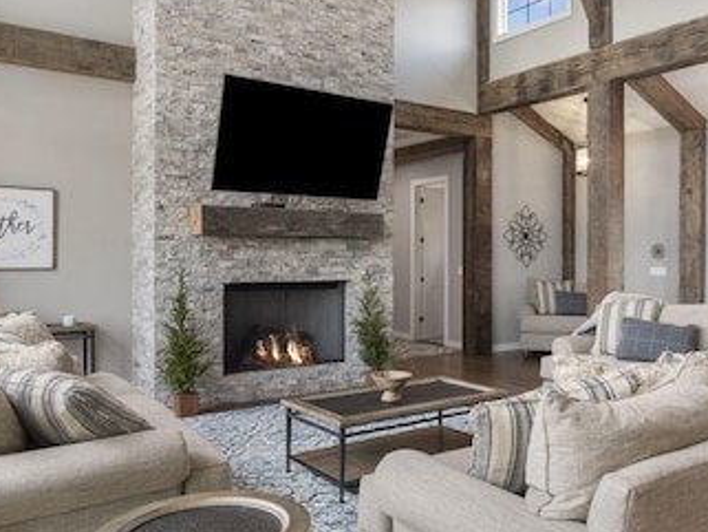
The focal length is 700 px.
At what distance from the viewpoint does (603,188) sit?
664 centimetres

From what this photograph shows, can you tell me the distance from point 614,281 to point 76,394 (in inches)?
216

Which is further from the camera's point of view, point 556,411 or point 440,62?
point 440,62

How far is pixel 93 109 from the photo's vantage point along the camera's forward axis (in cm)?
612

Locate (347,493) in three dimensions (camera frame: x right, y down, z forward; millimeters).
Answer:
(-20, 1156, 3543)

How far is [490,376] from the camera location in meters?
6.89

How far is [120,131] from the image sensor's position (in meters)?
6.22

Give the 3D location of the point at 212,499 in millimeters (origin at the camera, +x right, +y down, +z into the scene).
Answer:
(-370, 633, 1932)

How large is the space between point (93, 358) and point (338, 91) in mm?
3132

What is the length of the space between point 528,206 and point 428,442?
5.55 m

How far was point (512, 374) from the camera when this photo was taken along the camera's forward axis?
6986 millimetres

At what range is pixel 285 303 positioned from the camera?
6.53 metres

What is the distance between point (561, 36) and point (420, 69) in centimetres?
162

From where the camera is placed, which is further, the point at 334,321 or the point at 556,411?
the point at 334,321

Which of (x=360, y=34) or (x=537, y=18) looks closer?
(x=360, y=34)

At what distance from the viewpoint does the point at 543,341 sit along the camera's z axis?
7992mm

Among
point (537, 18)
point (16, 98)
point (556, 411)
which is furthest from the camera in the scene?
point (537, 18)

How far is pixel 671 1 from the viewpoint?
6.09m

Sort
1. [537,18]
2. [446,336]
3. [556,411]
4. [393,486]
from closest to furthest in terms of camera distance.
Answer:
[556,411]
[393,486]
[537,18]
[446,336]

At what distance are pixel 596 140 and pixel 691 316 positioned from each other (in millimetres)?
2316

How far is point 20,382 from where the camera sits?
247 cm

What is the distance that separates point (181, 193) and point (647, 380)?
4492 mm

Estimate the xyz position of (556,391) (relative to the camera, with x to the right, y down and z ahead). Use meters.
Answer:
(0.53, 0.33, 1.75)
